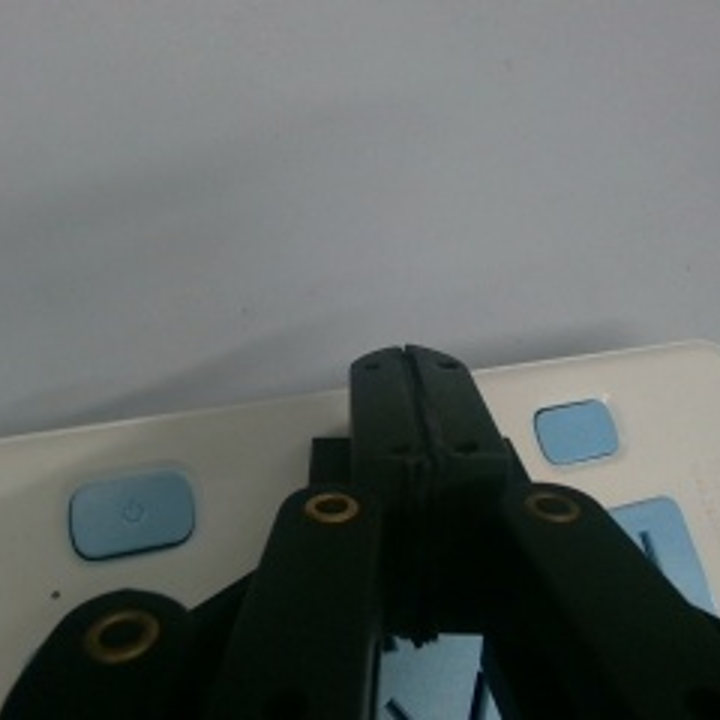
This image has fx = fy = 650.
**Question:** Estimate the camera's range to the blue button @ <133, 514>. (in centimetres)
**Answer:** About 10.1 centimetres.

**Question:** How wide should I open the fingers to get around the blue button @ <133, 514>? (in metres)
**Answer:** About 0.011 metres.

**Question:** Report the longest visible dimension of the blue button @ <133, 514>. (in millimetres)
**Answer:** About 18 millimetres.

